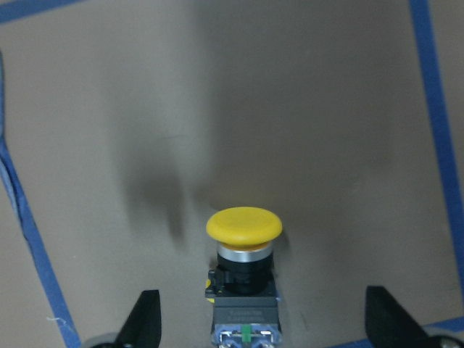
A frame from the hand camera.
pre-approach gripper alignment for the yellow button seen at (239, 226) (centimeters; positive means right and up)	(-1.0, 3.3)
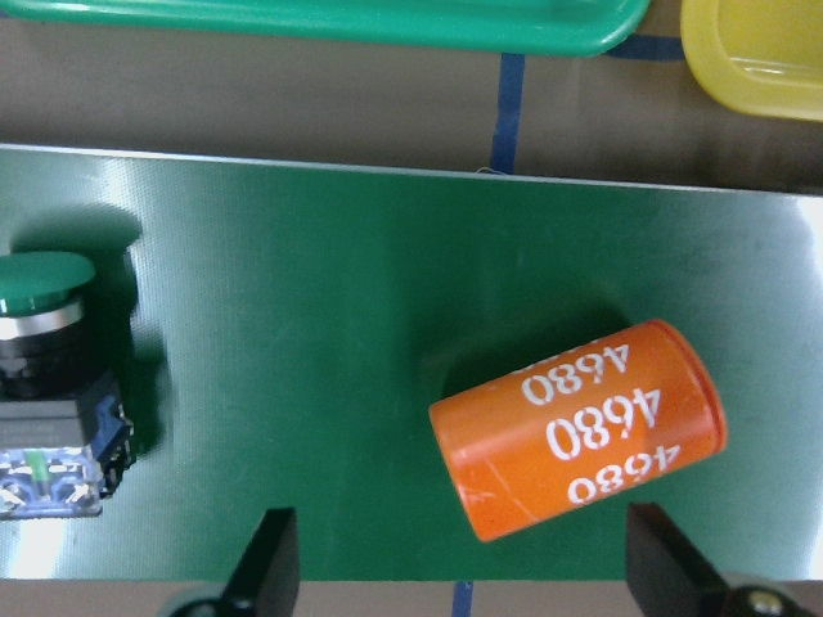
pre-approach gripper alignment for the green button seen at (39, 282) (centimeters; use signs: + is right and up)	(-11.8, 6.4)
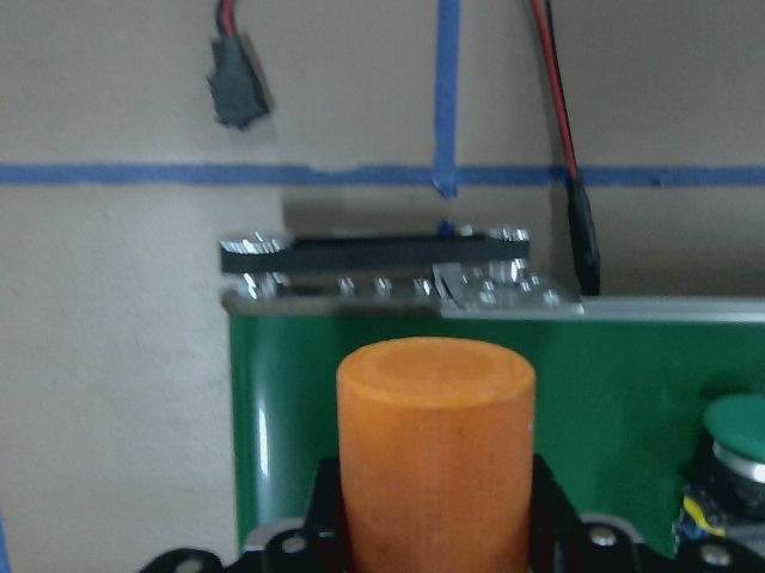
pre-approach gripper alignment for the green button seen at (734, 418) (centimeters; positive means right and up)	(11.9, 0.3)
